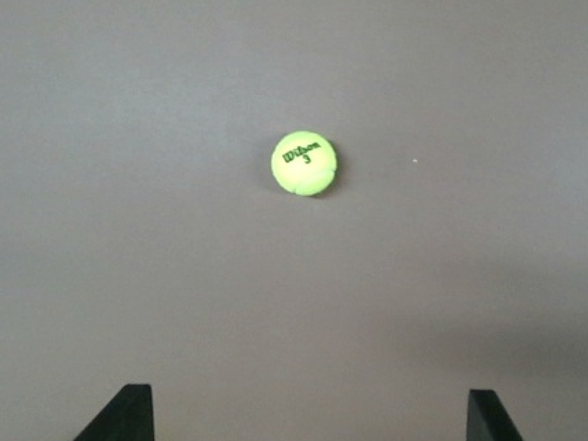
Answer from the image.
[request] Sideways move to line up with the yellow-green tennis ball located at (305, 159), please. I need it in metres.
[reply] Probably 0.031 m left.
[request] Quick one: depth of the yellow-green tennis ball located at (305, 159) (metres)?
[reply] Around 0.551 m.
